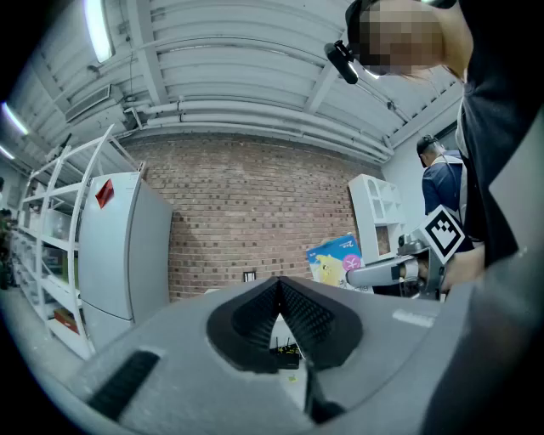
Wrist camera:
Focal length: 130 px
Q1. Which has the larger depth value, the point at (234, 119) or the point at (324, 114)?
A1. The point at (324, 114)

Q2. Tell me how far into the scene the point at (172, 219) sits, measured from the camera.
A2. 3 feet

Q3. From this vantage point, how far off is the point at (267, 139)?
A3. 5 feet

Q4. Depth to the point at (282, 114), please.
A4. 4 feet

Q5. How far is the point at (297, 98) from me, looking through this camera?
A5. 4 feet

Q6. How much distance lies between the point at (297, 98) and the point at (225, 304), point to point?
A6. 7 feet

Q7. The point at (282, 114) from the point at (324, 114), distance?
A7. 3 feet

